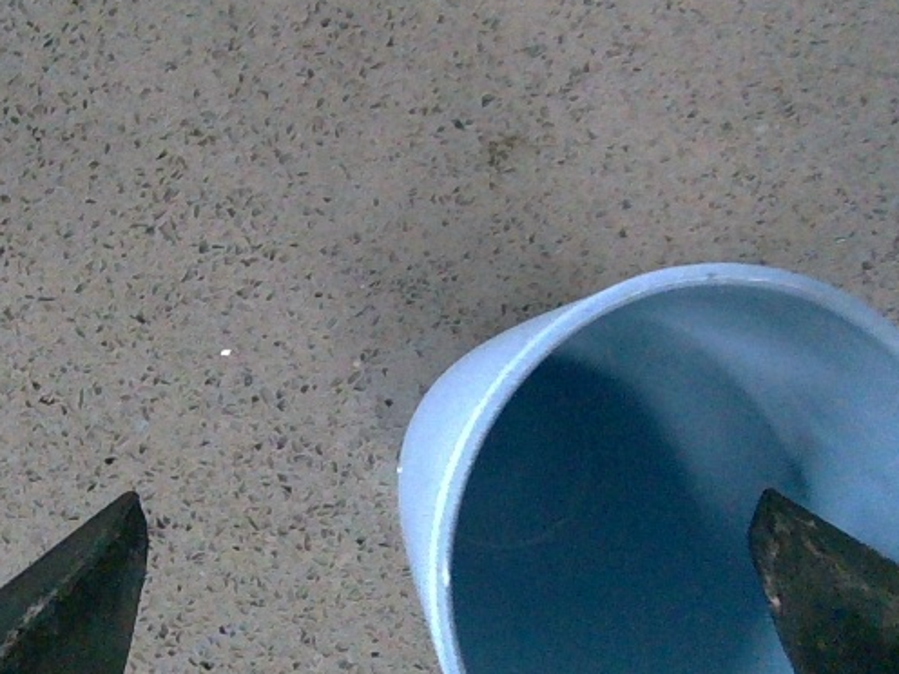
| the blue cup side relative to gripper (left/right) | Right. |
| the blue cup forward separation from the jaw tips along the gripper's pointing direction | 7.9 centimetres. |
